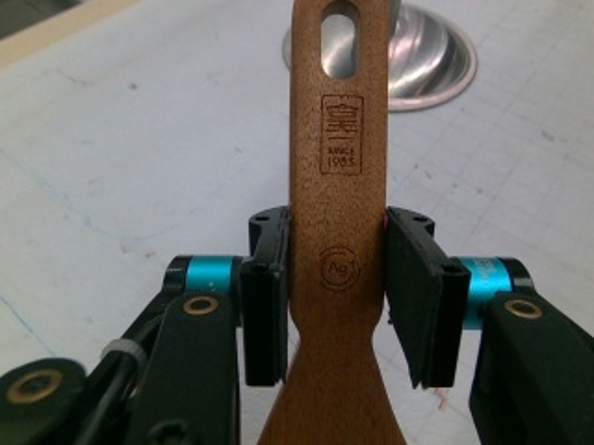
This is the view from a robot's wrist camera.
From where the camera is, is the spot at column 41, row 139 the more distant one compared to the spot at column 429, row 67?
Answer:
No
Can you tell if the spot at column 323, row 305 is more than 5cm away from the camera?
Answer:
Yes
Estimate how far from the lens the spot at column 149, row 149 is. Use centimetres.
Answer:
Roughly 24.5cm
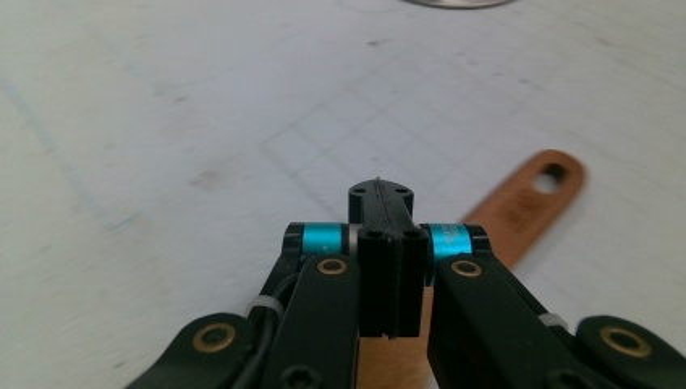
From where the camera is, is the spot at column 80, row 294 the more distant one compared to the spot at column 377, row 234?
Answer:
Yes
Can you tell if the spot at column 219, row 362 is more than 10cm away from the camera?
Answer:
No
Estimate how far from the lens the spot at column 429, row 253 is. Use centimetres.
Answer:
Roughly 7.5cm
